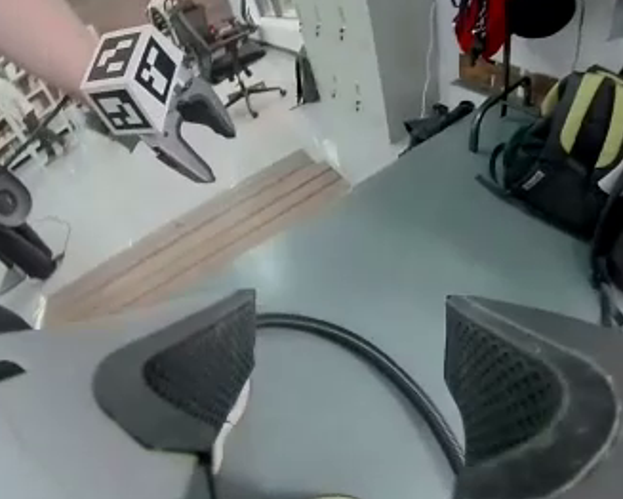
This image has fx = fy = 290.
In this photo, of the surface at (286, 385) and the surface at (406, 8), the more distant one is the surface at (406, 8).
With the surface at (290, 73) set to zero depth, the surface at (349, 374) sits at -206.3 cm.
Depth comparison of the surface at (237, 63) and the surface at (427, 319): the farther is the surface at (237, 63).
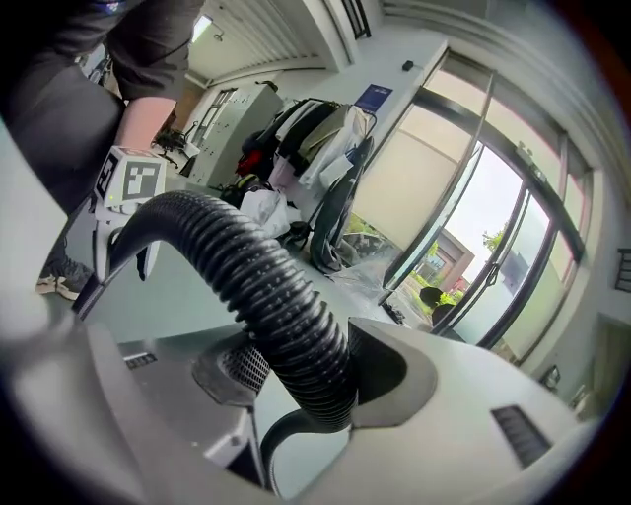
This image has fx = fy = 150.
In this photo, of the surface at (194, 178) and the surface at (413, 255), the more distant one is the surface at (194, 178).
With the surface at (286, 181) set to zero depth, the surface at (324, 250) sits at -29.5 cm.
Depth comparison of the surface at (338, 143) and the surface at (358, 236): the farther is the surface at (358, 236).
